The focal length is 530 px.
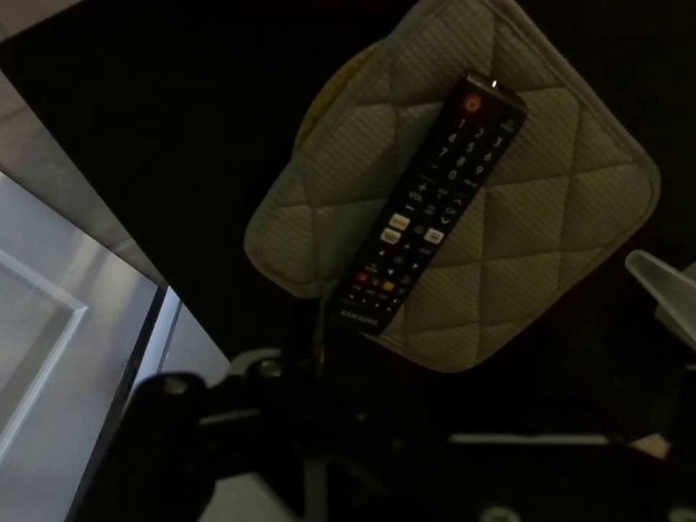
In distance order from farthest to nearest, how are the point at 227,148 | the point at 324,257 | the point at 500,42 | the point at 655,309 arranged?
the point at 655,309
the point at 324,257
the point at 227,148
the point at 500,42

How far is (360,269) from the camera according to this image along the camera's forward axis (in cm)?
30.9

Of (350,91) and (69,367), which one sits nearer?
(350,91)

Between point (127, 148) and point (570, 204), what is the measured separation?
26.3 cm

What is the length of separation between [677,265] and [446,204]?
0.661 feet

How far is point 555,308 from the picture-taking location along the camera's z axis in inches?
15.04

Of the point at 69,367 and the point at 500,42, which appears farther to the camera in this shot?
the point at 69,367

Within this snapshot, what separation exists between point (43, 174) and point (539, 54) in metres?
1.068

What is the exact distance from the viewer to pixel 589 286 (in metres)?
0.375

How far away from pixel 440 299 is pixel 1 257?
86.4 centimetres

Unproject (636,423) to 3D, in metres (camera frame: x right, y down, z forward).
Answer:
(0.252, 0.142, 0.457)

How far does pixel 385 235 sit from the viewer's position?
29.8cm

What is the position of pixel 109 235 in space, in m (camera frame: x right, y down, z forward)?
(-0.510, -0.054, 1.151)

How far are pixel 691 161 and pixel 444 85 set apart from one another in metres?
0.179

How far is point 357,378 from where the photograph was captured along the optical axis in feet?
1.318

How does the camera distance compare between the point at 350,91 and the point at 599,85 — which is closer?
the point at 350,91

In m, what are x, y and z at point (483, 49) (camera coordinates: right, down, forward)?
(0.070, -0.109, 0.273)

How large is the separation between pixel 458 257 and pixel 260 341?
0.149m

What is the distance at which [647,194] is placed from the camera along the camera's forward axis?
32.9 centimetres

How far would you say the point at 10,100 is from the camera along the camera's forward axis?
1000 millimetres

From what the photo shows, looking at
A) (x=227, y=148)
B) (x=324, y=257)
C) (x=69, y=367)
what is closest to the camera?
(x=227, y=148)

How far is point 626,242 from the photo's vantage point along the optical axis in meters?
0.358

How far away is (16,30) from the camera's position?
0.940 metres
